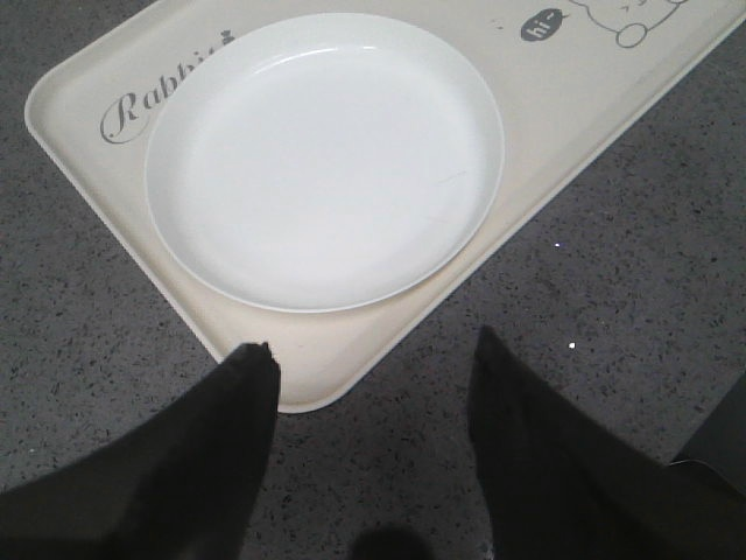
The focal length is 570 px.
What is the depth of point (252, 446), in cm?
10.5
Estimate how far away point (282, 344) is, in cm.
26.8
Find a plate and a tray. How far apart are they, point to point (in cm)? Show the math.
Plate: pixel (324, 158), depth ~ 31.1 cm
Tray: pixel (574, 69), depth ~ 32.5 cm
Gap in the image plane ~ 14.9 cm
Depth gap = 32.5 - 31.1 = 1.4 cm
Distance = sqrt(gap in the image plane**2 + depth gap**2) = sqrt(14.9**2 + 1.4**2) = 15.0 cm
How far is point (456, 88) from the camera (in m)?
0.311
